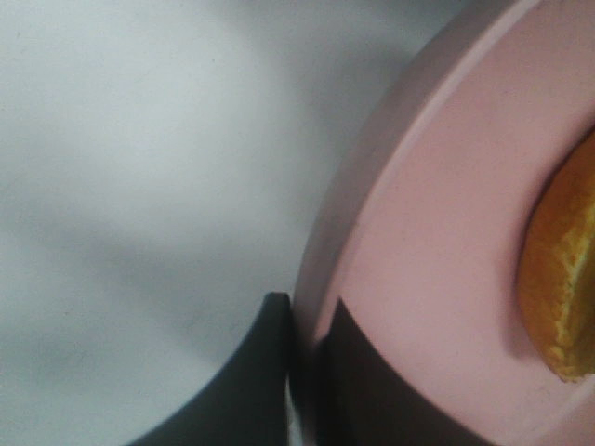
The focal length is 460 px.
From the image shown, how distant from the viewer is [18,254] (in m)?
0.199

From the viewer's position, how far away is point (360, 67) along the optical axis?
9.51 inches

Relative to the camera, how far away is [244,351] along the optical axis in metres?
0.086

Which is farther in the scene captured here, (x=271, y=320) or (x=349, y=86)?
(x=349, y=86)

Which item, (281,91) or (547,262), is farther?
(281,91)

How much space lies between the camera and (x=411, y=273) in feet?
0.389

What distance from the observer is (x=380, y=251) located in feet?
0.362

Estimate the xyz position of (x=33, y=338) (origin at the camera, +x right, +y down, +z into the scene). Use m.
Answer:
(-0.121, 0.061, 0.215)

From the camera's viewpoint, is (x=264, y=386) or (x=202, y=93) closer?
(x=264, y=386)

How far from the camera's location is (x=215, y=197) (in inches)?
9.08

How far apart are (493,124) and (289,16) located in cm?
13.5

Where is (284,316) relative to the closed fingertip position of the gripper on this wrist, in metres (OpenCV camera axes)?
(-0.003, -0.007, -0.020)

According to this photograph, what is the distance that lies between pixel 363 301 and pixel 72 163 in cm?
14.5

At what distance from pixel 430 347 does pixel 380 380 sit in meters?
0.059

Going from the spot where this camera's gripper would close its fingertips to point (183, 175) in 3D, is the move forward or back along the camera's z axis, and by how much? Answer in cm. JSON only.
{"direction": "forward", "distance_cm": 9.9}

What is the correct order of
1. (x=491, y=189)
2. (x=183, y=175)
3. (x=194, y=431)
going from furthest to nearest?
(x=183, y=175) → (x=491, y=189) → (x=194, y=431)

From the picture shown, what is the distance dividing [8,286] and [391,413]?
0.633 feet

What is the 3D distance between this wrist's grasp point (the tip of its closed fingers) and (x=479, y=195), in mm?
58

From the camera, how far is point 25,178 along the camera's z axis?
0.626ft

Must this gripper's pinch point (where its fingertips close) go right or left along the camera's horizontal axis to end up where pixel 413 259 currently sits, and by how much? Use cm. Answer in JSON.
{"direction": "right", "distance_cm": 2.9}

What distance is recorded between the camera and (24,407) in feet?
0.734

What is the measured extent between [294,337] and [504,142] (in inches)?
2.76

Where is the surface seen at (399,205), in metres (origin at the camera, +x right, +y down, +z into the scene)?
(0.024, 0.000, 0.108)

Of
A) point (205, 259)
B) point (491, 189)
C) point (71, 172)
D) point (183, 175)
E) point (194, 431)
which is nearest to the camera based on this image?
point (194, 431)

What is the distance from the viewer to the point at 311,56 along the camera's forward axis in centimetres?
22.8

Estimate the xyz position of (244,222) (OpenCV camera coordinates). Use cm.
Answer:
(-2.8, 0.9, 24.3)
